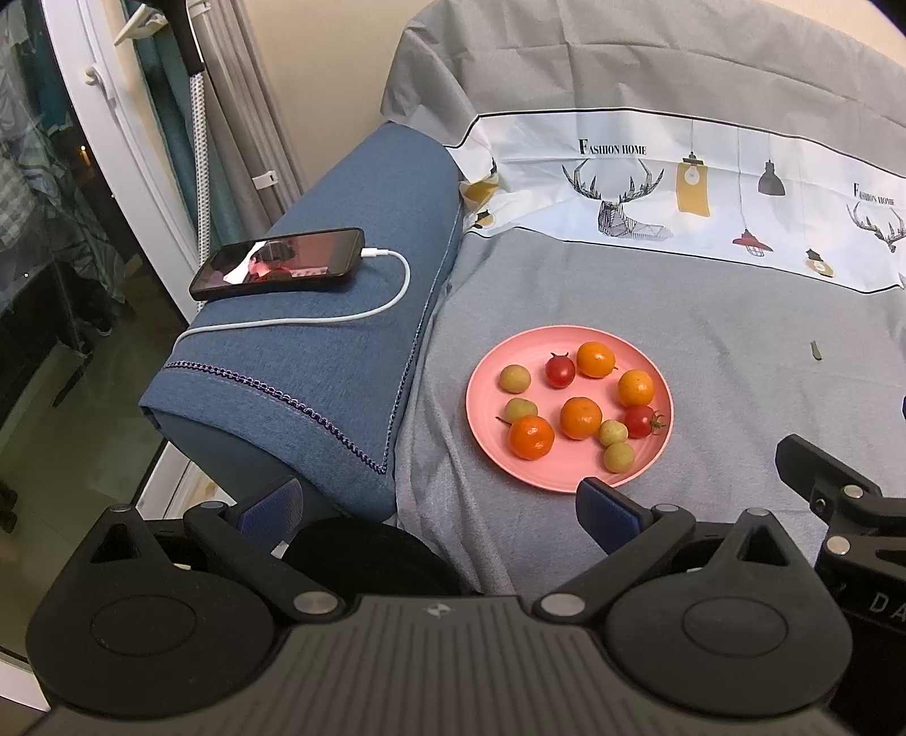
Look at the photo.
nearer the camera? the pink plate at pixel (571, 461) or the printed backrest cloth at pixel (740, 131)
the pink plate
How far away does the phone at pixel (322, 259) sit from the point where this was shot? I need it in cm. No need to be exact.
33 cm
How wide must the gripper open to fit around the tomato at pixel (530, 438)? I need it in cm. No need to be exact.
4 cm
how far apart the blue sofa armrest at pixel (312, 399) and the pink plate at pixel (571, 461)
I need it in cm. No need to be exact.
22 cm
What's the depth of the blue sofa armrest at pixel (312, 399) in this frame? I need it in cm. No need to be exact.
28 cm
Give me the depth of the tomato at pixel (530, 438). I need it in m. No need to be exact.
0.35 m
